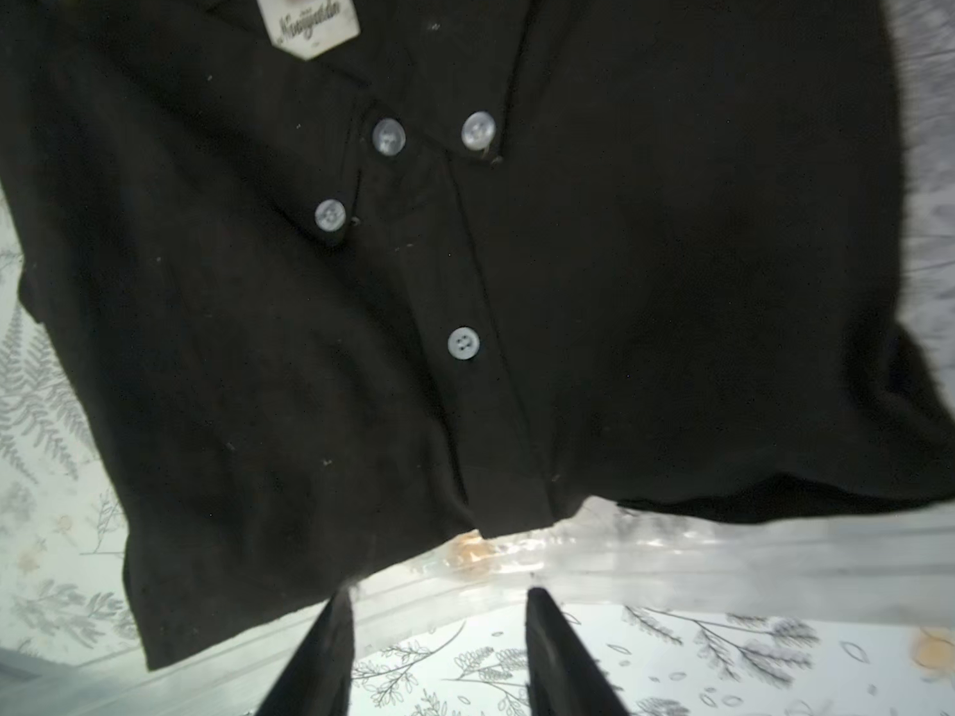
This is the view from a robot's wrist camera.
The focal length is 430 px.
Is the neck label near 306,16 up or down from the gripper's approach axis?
up
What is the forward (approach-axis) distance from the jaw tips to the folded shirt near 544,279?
roughly 7.9cm
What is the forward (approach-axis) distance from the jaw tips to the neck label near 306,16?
roughly 11.9cm
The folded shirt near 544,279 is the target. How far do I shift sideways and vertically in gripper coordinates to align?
right 3.6cm, then up 4.8cm
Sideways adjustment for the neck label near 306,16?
left 4.5cm
